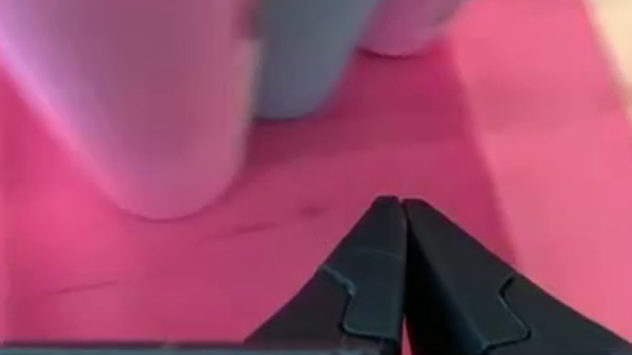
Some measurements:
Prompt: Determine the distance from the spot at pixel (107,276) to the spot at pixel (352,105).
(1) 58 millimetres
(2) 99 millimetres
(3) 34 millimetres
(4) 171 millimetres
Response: 2

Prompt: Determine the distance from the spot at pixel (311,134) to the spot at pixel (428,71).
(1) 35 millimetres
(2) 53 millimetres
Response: 2

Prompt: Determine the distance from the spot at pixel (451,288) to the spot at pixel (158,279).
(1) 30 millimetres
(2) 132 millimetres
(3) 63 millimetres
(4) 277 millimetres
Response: 2

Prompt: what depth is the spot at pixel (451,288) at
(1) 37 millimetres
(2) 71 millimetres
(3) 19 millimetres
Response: 2

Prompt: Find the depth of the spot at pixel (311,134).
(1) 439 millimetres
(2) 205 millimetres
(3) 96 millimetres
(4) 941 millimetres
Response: 2

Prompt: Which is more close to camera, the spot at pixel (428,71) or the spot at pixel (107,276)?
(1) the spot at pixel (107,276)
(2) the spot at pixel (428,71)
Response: 1

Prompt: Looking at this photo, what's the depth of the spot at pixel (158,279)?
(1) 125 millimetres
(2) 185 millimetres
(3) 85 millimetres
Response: 2

